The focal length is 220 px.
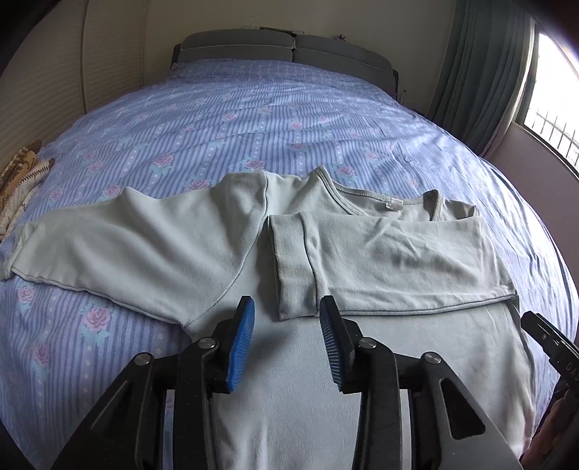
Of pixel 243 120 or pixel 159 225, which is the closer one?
pixel 159 225

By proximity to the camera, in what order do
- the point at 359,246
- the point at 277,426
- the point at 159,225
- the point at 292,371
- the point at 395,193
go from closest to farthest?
the point at 277,426
the point at 292,371
the point at 159,225
the point at 359,246
the point at 395,193

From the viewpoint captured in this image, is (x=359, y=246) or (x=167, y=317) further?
(x=359, y=246)

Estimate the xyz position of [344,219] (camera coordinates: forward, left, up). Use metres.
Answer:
(0.175, -0.047, 0.021)

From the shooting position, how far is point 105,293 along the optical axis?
0.11 metres

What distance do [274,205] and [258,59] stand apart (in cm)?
168.9

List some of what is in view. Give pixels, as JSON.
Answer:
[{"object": "grey headboard", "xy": [285, 47]}, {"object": "brown patterned cloth", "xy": [18, 180]}]

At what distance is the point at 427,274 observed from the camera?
16.2 centimetres

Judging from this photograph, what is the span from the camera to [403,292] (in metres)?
0.15

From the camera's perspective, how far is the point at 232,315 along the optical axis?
0.12 m

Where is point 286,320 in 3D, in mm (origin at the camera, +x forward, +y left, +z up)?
(130, 0, -46)

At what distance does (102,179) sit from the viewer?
182 mm

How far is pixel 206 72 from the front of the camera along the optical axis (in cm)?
92.0

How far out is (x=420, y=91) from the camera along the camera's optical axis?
159.0 cm

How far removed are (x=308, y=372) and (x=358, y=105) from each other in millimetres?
705

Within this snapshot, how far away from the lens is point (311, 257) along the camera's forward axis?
0.495 ft

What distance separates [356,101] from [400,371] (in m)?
0.81

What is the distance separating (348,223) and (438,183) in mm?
231
